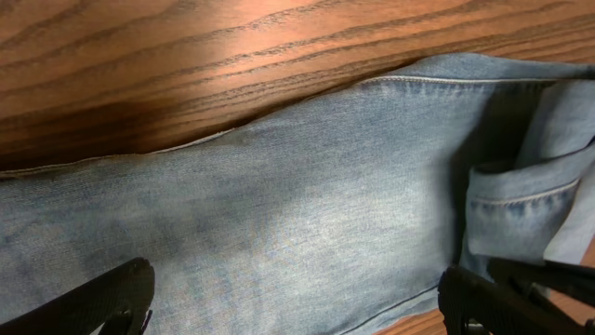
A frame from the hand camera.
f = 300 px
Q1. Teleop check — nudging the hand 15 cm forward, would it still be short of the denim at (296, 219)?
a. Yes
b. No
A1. b. No

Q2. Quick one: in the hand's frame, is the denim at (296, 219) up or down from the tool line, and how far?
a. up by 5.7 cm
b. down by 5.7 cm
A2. b. down by 5.7 cm

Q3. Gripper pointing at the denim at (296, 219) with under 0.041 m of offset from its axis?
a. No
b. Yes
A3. a. No

